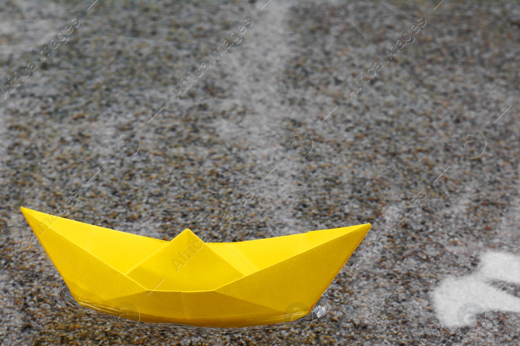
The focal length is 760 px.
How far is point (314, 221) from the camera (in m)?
0.583
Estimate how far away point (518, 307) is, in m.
0.515
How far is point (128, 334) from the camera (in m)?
0.485
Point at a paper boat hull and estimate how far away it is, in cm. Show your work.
Pixel: (213, 305)
Edges: (56, 266), (332, 277)
Size in the image = √((332 - 56)² + (277 - 266)²) = 276 px
Real size ≈ 16.0 cm
Depth = focal length × real size / size in the image = 760 × 16.0 / 276 = 44.1 cm
